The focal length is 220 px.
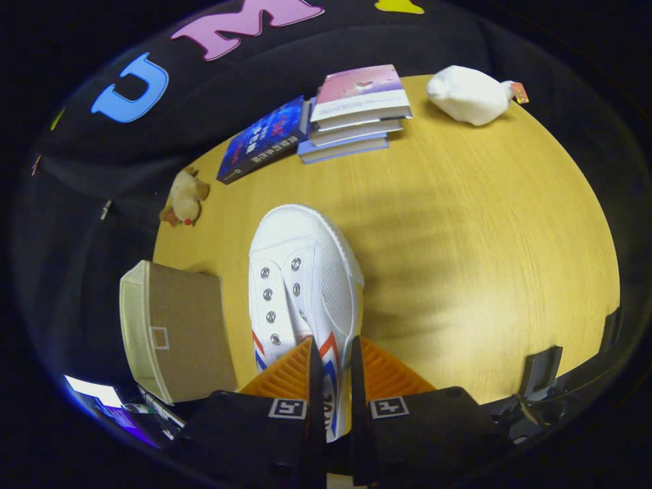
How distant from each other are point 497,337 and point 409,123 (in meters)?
0.425

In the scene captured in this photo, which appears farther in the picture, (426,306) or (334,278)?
(426,306)

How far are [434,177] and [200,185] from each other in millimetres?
586

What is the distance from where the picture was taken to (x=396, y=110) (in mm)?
264

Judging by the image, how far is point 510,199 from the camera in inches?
8.90

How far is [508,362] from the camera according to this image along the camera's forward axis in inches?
6.29

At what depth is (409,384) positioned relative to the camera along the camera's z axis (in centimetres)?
7.7

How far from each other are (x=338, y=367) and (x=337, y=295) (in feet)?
0.174

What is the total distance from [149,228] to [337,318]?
1196mm

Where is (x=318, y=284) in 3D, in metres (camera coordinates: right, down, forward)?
(-0.004, 0.028, 0.133)

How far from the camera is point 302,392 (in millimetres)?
77

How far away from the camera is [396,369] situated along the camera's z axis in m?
0.092

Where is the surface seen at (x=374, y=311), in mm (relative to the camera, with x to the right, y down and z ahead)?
(61, 98, 268)

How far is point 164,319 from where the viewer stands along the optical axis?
258 mm

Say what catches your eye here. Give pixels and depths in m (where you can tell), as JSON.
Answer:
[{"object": "small tan plush toy", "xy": [185, 197], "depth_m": 0.524}, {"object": "wooden table", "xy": [475, 238], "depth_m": 0.238}, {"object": "white canvas shoe", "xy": [303, 272], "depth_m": 0.139}, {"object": "white plush toy", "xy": [468, 95]}, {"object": "blue book", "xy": [262, 139], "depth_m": 0.423}, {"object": "beige storage box", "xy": [176, 329], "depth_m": 0.271}]

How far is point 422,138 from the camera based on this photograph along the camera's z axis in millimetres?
323

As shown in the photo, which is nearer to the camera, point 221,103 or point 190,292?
point 190,292
